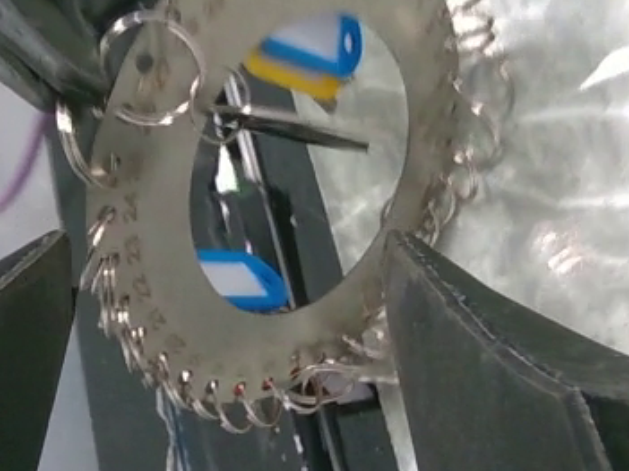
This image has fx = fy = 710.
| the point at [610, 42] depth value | 22.3 cm |
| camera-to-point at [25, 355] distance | 11.6 cm |
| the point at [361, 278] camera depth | 22.7 cm |
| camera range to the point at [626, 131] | 21.9 cm |
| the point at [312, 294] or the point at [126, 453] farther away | the point at [126, 453] |
